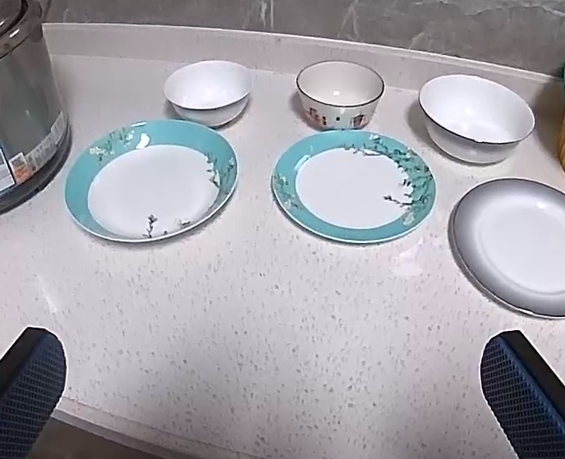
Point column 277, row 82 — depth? 75.9 cm
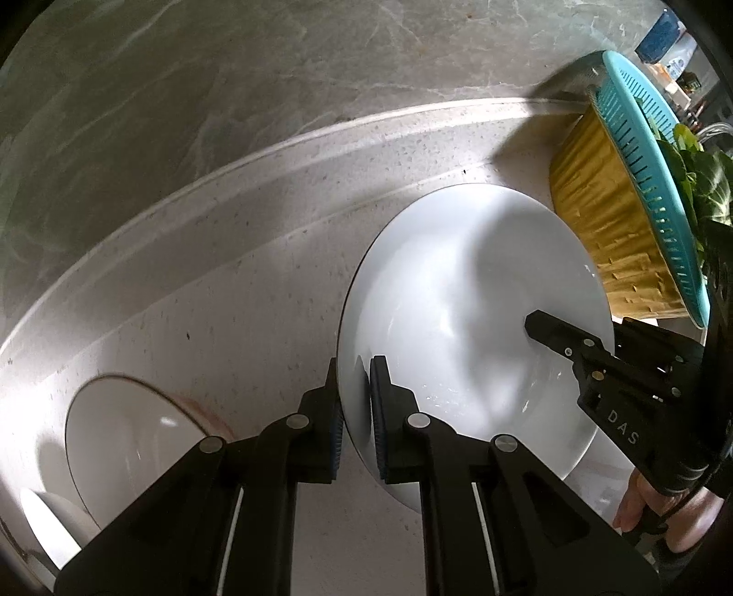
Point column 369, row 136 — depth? 13.8 cm
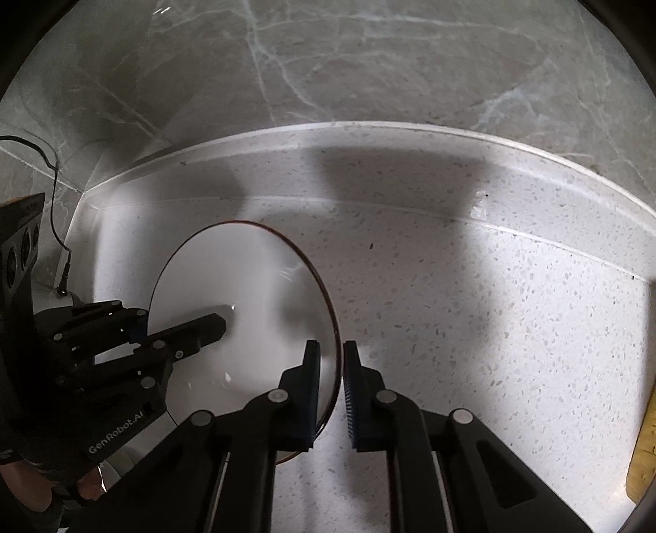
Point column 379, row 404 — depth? 7.2 cm
